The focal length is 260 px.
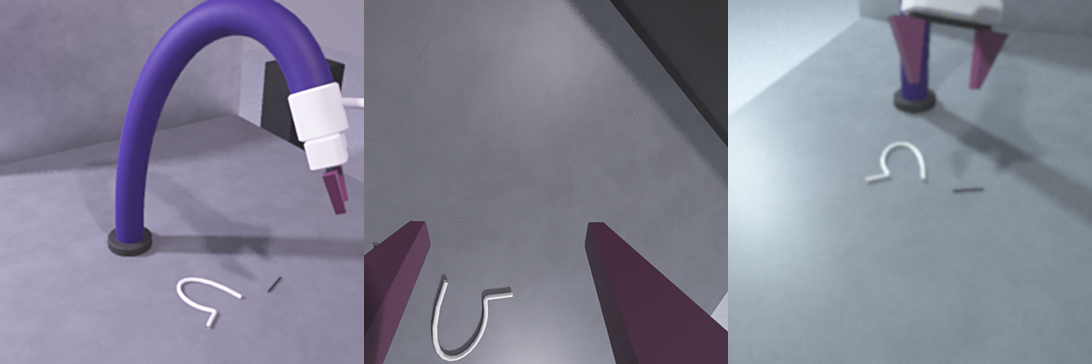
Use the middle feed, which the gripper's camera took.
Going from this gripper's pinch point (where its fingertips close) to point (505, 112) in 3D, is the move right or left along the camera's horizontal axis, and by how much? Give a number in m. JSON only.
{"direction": "left", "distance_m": 0.036}

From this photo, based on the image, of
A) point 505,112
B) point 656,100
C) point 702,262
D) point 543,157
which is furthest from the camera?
point 702,262

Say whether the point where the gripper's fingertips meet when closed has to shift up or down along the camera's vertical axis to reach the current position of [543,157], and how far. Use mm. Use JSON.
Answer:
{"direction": "up", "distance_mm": 54}

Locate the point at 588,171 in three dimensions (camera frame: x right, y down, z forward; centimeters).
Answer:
(6.1, -1.5, 38.5)

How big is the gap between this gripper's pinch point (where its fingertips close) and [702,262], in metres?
0.495

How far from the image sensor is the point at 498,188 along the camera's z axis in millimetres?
341

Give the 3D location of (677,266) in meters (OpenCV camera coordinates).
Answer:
(0.221, 0.145, 0.469)

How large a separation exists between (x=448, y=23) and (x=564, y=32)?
0.145 meters

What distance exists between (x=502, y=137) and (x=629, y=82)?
0.202 m

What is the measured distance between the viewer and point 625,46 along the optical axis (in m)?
0.379

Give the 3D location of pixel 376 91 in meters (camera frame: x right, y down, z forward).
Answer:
(-0.188, -0.101, 0.277)

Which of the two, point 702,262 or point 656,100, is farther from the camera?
point 702,262

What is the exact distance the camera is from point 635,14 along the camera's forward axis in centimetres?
44.0

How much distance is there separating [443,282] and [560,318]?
186mm

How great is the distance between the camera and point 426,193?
12.20 inches

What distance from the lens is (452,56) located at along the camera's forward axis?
0.300 meters

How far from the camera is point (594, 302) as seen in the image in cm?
41.9

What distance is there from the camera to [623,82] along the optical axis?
1.264 ft

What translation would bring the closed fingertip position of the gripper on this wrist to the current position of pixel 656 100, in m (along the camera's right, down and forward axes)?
(0.179, -0.143, 0.302)

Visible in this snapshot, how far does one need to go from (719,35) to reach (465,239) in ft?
1.465

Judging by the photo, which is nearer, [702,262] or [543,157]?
[543,157]

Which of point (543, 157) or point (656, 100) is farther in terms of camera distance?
point (656, 100)

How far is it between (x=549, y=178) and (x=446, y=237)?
156 millimetres

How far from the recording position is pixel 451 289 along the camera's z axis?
13.25 inches

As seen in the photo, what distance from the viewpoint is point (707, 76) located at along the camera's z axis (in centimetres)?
46.0

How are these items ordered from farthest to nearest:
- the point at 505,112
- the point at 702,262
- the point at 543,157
the point at 702,262 → the point at 543,157 → the point at 505,112

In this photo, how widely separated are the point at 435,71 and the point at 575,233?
0.284 meters
